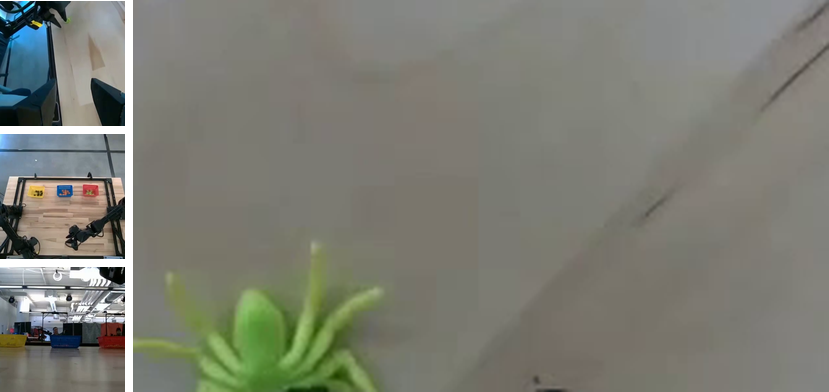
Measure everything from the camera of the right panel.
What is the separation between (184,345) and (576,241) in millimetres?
49

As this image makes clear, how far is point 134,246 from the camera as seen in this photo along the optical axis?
3.73 inches

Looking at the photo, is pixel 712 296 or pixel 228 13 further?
pixel 712 296

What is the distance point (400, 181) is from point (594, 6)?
29mm

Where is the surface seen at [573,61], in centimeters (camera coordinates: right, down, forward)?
(1.0, -1.5, 9.9)

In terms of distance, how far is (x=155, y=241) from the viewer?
9.5 cm

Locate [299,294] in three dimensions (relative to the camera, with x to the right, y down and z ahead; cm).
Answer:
(-2.2, 1.2, 10.0)

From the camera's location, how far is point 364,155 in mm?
97

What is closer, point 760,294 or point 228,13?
point 228,13

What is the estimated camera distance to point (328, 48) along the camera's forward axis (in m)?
0.09

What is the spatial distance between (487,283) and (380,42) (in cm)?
3.2

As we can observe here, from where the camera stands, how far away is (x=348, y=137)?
0.316 feet

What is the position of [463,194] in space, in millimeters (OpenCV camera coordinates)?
(-2, 0, 101)

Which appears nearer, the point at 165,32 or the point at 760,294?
the point at 165,32

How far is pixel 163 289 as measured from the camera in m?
0.10

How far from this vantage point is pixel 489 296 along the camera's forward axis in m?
0.10

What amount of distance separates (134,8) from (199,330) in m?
0.04

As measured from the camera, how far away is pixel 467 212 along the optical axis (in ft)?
0.33

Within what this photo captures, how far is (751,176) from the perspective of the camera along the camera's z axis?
0.11 metres

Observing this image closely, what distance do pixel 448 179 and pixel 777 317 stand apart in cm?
4.7
